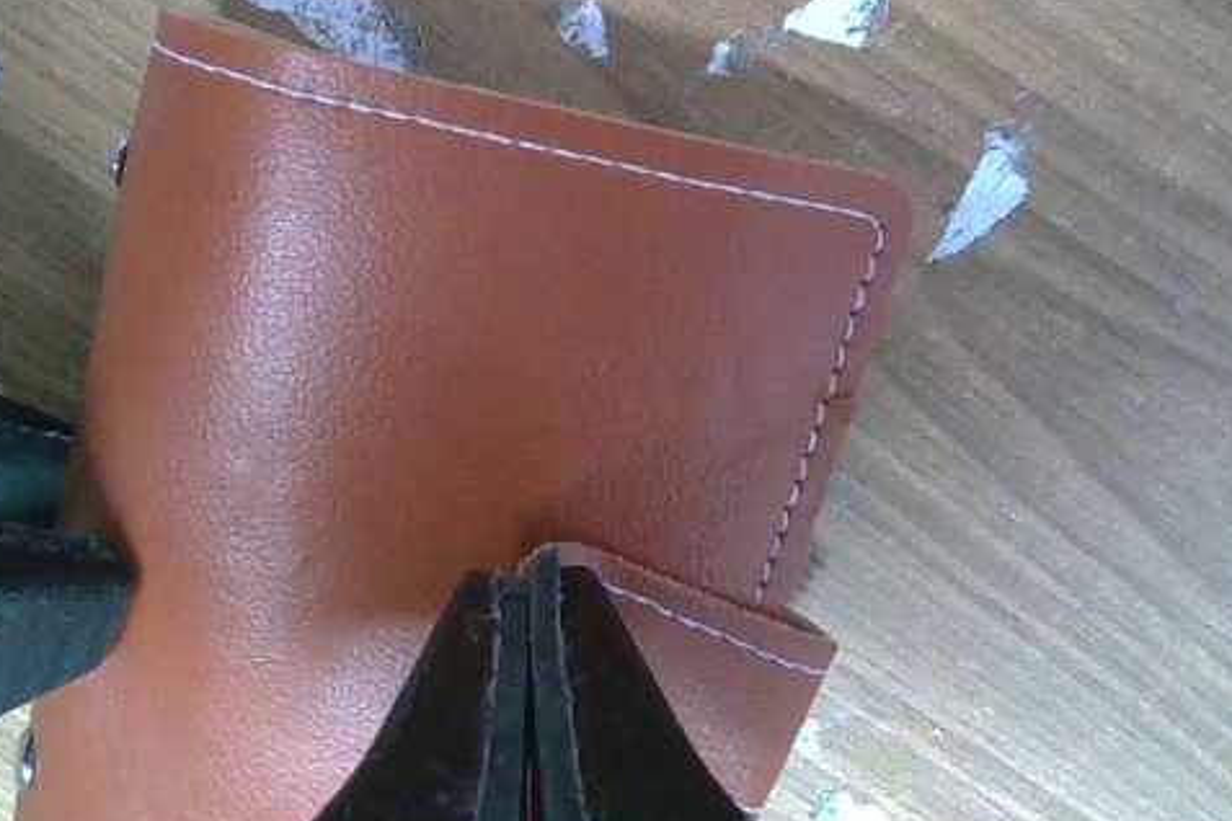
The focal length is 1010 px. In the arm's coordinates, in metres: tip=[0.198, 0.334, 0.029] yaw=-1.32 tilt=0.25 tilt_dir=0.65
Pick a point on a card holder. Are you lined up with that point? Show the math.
Card holder: at (468, 300)
Spot straight below the gripper: (546, 521)
Offset right in the picture ≈ -0.006 m
Offset up in the picture ≈ 0.030 m
Picture right, in the arm's axes = (cos(yaw), sin(yaw)) = (cos(-1.32), sin(-1.32)) = (0.248, -0.969)
Picture up, in the arm's axes = (-sin(yaw), cos(yaw)) = (0.969, 0.248)
Move = offset right × picture right + offset up × picture up = -0.006 × (0.248, -0.969) + 0.030 × (0.969, 0.248) = (0.028, 0.013) m
Goal = tip + move = (0.198, 0.334) + (0.028, 0.013) = (0.226, 0.347) m
Length of the move = √(0.028² + 0.013²) = 0.031 m
Lined up (within 0.02 m)? 0.031 ≥ 0.02, so no
